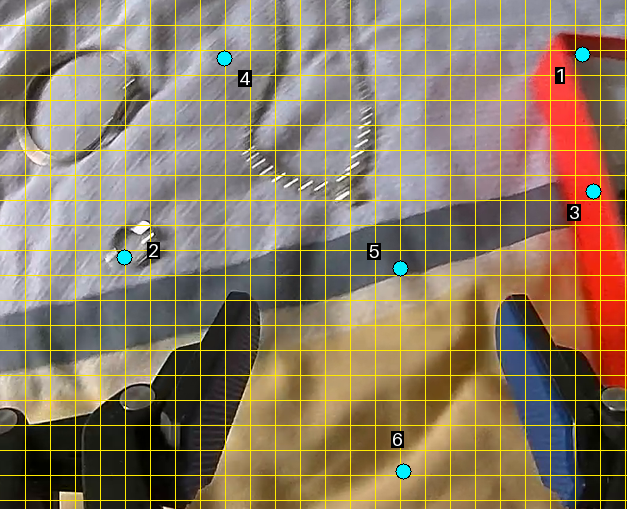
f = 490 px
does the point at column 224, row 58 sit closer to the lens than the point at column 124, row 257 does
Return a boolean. False
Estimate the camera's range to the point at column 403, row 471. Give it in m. 0.163 m.
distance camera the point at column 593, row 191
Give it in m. 0.173 m.
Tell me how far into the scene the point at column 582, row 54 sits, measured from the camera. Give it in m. 0.201 m.
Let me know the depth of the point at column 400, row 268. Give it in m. 0.189 m.
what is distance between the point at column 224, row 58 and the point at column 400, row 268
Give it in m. 0.133 m.
